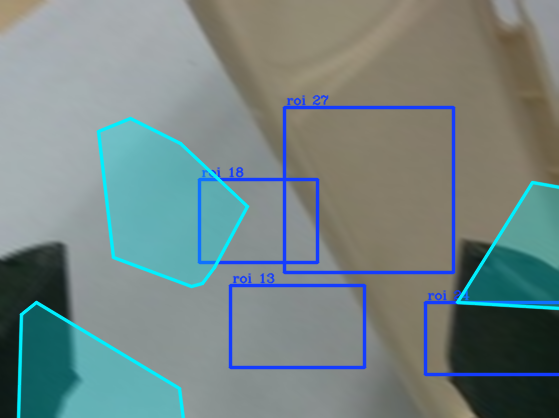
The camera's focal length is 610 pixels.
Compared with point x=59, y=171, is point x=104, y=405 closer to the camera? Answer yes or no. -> yes
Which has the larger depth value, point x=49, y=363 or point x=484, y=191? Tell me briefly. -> Point x=484, y=191.
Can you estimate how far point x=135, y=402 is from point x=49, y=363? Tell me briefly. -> roughly 0.143 metres
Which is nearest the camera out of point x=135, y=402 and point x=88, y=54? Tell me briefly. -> It looks like point x=135, y=402 is nearer.
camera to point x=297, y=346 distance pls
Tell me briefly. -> I'd say 0.233 metres.
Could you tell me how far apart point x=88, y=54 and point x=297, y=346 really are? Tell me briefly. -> It's about 0.244 metres.
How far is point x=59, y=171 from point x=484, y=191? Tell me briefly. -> approx 0.206 metres
